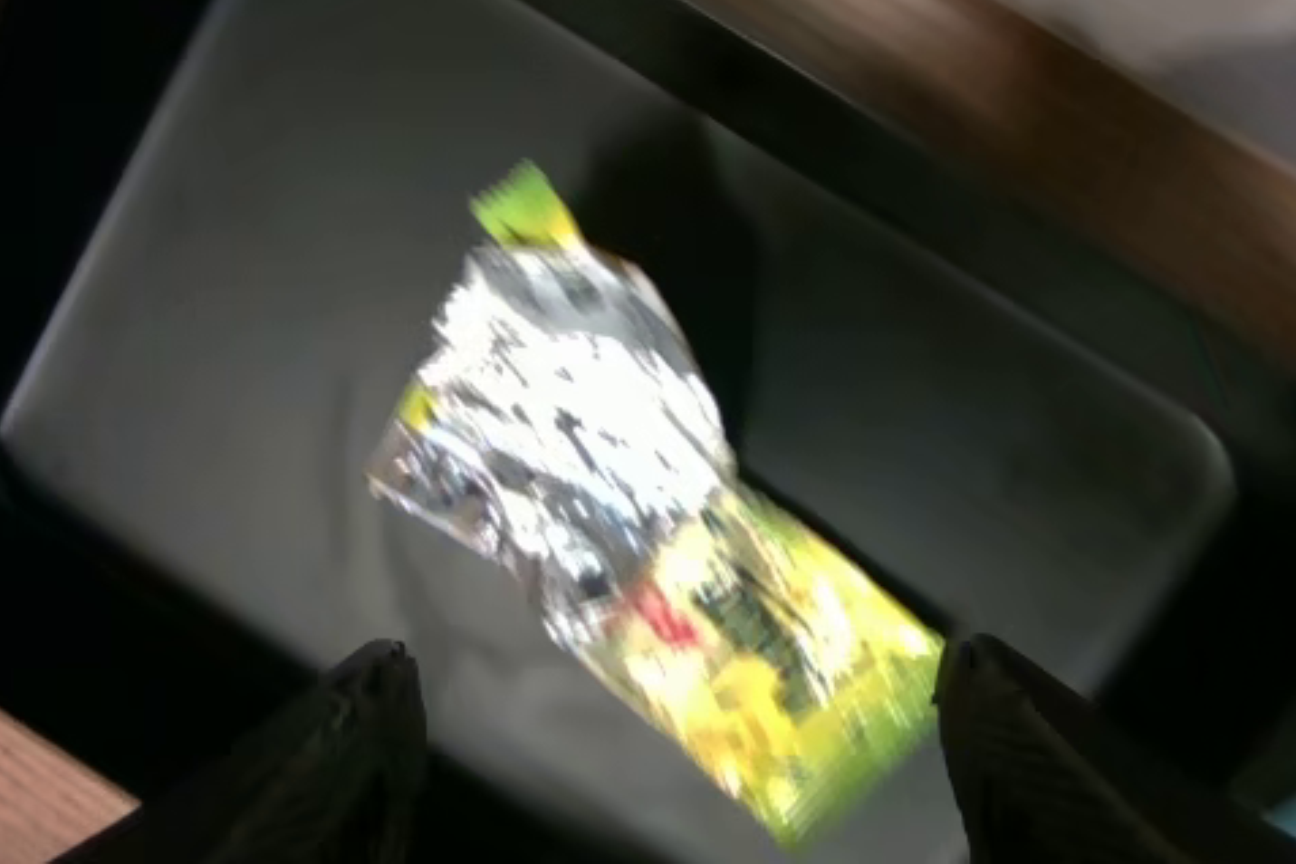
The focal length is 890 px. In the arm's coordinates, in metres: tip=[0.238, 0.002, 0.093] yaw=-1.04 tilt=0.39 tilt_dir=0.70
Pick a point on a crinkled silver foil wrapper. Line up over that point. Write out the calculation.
Crinkled silver foil wrapper: at (566, 457)
Where the gripper would land: (698, 504)
Gap right in the picture: about -0.029 m
Gap up in the picture: about 0.009 m
Picture right, in the arm's axes = (cos(yaw), sin(yaw)) = (cos(-1.04), sin(-1.04)) = (0.506, -0.862)
Picture up, in the arm's axes = (-sin(yaw), cos(yaw)) = (0.862, 0.506)
Move = gap right * picture right + gap up * picture up = -0.029 * (0.506, -0.862) + 0.009 * (0.862, 0.506) = (-0.007, 0.030) m
New position = tip + move = (0.238, 0.002) + (-0.007, 0.030) = (0.231, 0.032) m
Distance to move = sqrt((-0.007)^2 + 0.030^2) = 0.031 m
Lined up to begin with (within 0.02 m)? 0.031 >= 0.02, so no
